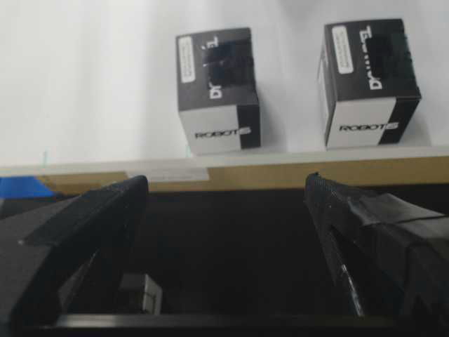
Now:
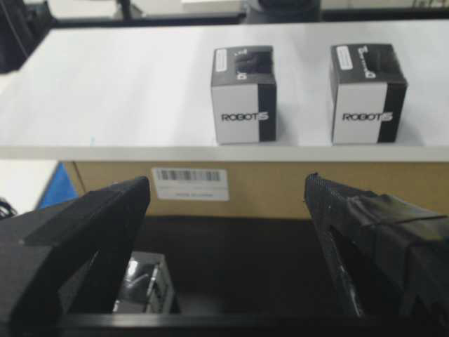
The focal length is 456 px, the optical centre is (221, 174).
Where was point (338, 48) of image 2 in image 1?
[334, 30]
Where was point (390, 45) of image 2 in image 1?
[400, 21]
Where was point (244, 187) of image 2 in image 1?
[226, 169]
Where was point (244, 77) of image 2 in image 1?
[219, 94]
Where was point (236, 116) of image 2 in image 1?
[212, 133]
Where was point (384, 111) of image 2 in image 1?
[389, 122]
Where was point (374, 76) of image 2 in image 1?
[380, 86]
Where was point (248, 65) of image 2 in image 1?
[222, 70]
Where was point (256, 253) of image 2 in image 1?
[244, 236]
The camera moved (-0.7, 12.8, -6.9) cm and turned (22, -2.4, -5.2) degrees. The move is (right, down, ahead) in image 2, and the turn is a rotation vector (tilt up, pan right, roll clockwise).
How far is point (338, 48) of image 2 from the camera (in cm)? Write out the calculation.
Same point in image 1: (334, 30)
Lens distortion: small
Corrected for the turn = (334, 30) rotated by (-22, 2.4, 5.2) degrees = (354, 220)
Disparity in y = 220 - 48 = 172 px
Pixels from centre = 220 - 174 = 46 px
Depth = (focal length * move down - pixels from centre * move ahead) / disparity = (456 * 12.8 - 46 * (-6.9)) / 172 = (5836.8 - (-317.4)) / 172 = 6154.2 / 172 = 35.8 cm
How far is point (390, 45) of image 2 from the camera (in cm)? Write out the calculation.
Same point in image 1: (400, 21)
Lens distortion: small
Corrected for the turn = (400, 21) rotated by (-22, 2.4, 5.2) degrees = (419, 217)
Disparity in y = 217 - 45 = 172 px
Pixels from centre = 217 - 174 = 43 px
Depth = (focal length * move down - pixels from centre * move ahead) / disparity = (456 * 12.8 - 43 * (-6.9)) / 172 = (5836.8 - (-296.7)) / 172 = 6133.5 / 172 = 35.7 cm
